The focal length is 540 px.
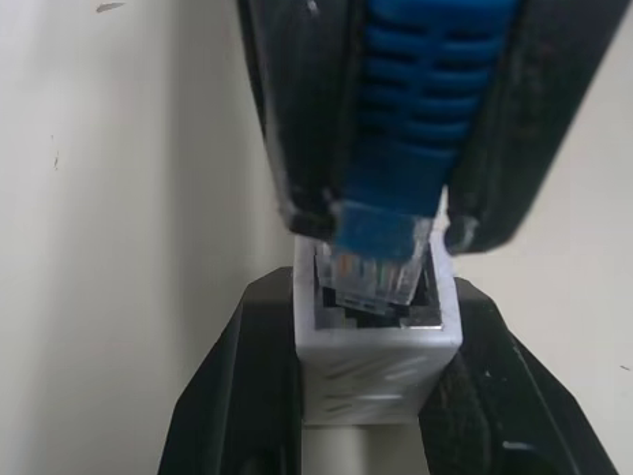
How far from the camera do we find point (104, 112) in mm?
124

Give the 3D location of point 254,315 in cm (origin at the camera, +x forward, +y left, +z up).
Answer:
(7.2, 0.8, -1.1)

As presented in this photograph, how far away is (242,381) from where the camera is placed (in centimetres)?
6.3

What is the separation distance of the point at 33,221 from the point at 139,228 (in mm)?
22

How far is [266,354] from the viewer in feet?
0.218

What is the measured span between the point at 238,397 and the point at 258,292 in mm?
19

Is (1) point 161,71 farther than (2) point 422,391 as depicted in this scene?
Yes

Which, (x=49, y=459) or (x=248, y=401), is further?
(x=49, y=459)

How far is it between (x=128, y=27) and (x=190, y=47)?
1.7cm

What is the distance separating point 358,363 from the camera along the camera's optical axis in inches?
2.78

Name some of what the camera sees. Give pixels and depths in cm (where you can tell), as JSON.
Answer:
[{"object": "tiny white boxy plastic coupler", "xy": [374, 356], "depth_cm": 6.9}, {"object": "thin light-blue network cable", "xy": [430, 56]}, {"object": "blue cable", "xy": [424, 85]}]

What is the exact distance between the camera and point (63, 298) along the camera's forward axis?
0.103 m

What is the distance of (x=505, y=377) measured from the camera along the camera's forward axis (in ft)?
0.212

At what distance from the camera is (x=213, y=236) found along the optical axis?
112mm

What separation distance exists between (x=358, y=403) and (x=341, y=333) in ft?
0.064

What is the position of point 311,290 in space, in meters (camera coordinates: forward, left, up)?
(0.070, 0.001, -0.007)

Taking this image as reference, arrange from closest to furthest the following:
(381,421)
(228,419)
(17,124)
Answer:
(228,419), (381,421), (17,124)

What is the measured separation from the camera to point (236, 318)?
72 millimetres
